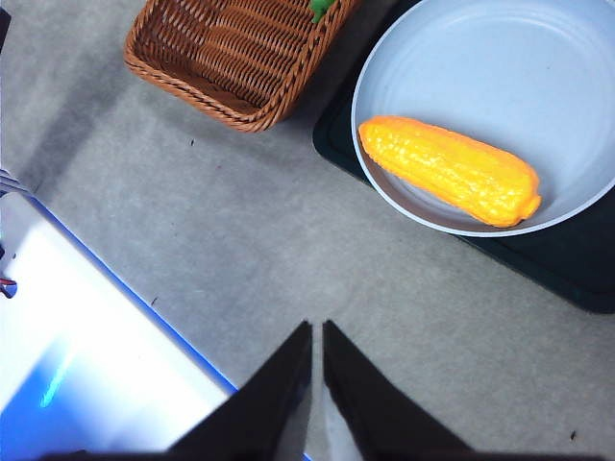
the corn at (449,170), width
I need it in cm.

4.6 centimetres.

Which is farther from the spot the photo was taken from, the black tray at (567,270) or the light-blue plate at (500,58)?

The light-blue plate.

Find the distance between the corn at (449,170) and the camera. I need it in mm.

292 millimetres.

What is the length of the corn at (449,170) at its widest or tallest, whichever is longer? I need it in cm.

13.6 centimetres.

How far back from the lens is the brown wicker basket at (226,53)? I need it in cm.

43.0 centimetres.

